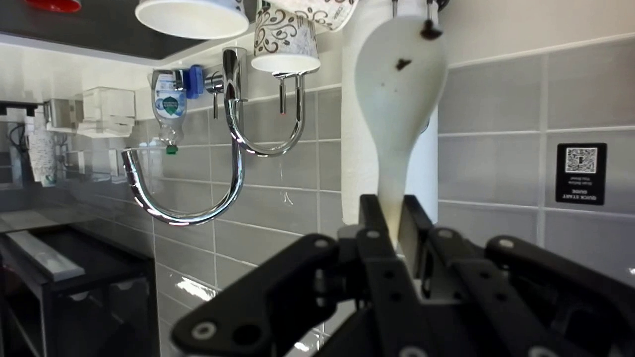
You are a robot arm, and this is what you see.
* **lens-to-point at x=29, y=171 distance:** 2.49 m
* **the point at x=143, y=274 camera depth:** 1.40 m
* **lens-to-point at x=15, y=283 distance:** 1.83 m
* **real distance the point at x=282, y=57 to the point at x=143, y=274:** 1.26 m
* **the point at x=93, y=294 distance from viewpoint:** 1.32 m
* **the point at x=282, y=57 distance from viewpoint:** 0.44 m
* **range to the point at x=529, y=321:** 0.08 m
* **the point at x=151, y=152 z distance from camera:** 1.31 m
